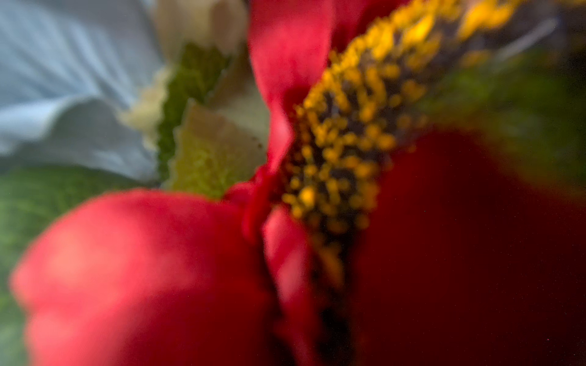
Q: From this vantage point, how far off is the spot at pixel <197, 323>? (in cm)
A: Approximately 5.0 centimeters.
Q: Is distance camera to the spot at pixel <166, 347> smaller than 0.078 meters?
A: Yes
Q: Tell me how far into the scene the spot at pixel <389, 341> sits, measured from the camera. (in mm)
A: Maybe 56 millimeters.
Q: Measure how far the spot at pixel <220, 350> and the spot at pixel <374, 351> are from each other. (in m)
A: approx 0.041 meters
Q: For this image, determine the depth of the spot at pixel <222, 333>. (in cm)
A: Roughly 5.1 centimeters.
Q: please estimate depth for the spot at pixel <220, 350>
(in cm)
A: The depth is 5.0 centimeters.
